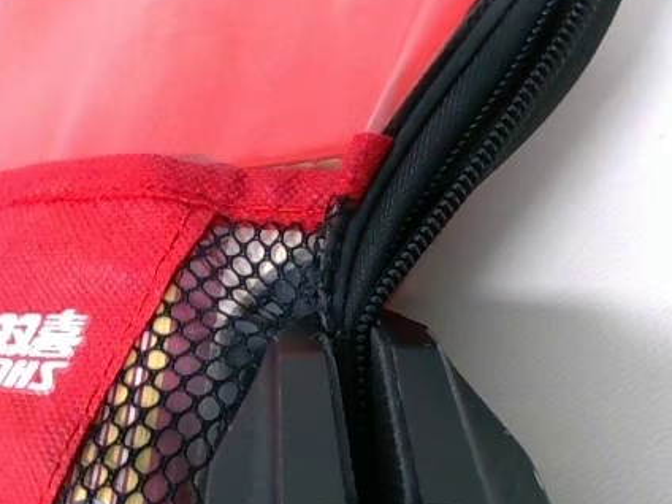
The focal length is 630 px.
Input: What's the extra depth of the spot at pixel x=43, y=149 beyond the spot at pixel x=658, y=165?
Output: 33 mm
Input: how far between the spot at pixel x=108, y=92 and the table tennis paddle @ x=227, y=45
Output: 30 mm
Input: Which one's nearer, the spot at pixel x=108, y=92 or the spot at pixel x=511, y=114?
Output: The spot at pixel x=511, y=114
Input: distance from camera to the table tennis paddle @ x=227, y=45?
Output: 126 mm
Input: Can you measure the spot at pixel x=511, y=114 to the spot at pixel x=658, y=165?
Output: 32 mm
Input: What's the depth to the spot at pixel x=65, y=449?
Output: 90 mm
